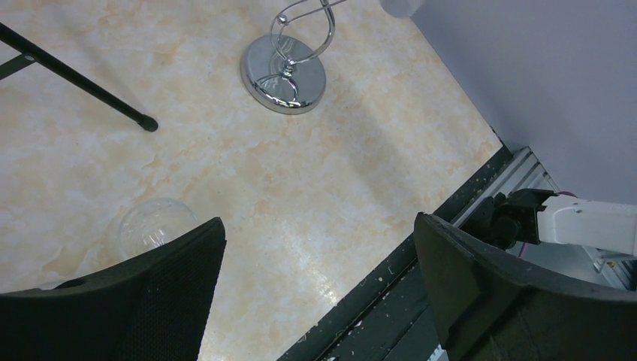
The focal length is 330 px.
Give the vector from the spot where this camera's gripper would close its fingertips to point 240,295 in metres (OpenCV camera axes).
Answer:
(-0.108, 0.131, 0.273)

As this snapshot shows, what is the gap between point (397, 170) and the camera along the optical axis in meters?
0.59

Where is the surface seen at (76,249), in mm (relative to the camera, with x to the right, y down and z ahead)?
(-284, 79, 368)

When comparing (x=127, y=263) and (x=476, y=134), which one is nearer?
(x=127, y=263)

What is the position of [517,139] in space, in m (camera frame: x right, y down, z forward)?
(0.468, -0.099, 0.776)

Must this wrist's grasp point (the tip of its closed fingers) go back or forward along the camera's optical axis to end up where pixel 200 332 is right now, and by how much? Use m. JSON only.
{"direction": "back", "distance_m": 0.032}

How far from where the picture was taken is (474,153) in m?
0.69

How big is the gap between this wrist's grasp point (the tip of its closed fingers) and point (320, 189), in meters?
0.37

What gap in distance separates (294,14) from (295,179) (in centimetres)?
33.2

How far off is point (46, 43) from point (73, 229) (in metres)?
0.26

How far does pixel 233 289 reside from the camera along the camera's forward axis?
1.380ft

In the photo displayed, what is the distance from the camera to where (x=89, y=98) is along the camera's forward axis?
0.42 meters

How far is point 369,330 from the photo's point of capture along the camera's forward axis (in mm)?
473

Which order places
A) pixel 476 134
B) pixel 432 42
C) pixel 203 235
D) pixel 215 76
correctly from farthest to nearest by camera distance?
pixel 432 42 > pixel 476 134 > pixel 215 76 > pixel 203 235

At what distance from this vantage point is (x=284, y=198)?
1.601 ft

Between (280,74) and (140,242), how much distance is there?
324 millimetres

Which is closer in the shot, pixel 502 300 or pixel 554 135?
pixel 502 300

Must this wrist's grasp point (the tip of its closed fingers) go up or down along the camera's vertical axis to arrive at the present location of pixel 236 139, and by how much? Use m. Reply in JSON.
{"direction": "up", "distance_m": 0.081}

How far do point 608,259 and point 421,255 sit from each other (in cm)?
88.2

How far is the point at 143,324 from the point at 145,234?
0.37m

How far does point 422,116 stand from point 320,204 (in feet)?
1.01

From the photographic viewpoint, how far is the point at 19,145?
378 mm

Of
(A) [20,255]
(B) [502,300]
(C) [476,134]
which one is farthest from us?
(C) [476,134]

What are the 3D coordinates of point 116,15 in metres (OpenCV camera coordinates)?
(-0.306, -0.244, 0.474)

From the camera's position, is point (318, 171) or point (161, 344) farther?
point (318, 171)

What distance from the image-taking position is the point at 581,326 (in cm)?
5.4

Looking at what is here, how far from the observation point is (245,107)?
0.51 meters
